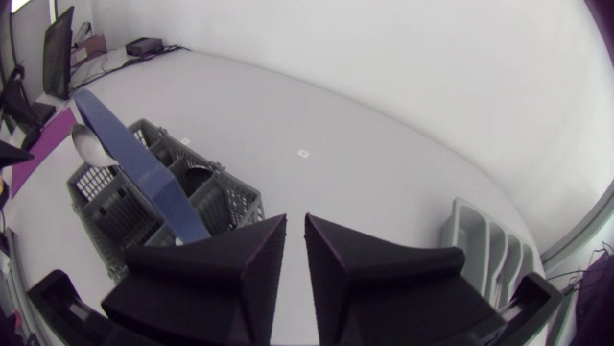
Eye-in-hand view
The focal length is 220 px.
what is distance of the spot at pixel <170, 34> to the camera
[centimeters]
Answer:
about 76.0 cm
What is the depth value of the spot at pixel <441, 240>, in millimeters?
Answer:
about 296 mm
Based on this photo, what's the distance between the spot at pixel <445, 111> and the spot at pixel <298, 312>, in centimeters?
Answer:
about 54.6 cm
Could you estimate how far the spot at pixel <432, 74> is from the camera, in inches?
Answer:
about 16.8 in
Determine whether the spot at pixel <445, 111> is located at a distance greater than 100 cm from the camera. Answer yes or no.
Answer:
no
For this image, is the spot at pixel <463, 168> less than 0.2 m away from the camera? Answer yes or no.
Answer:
no
